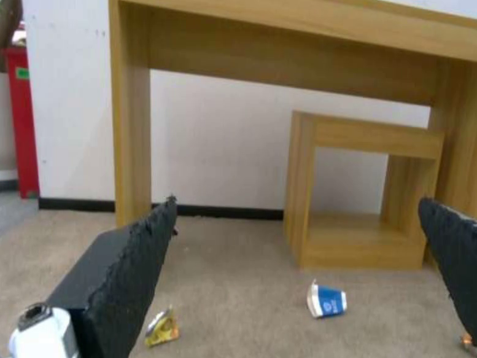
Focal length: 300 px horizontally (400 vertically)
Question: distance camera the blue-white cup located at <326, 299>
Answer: 96.3 centimeters.

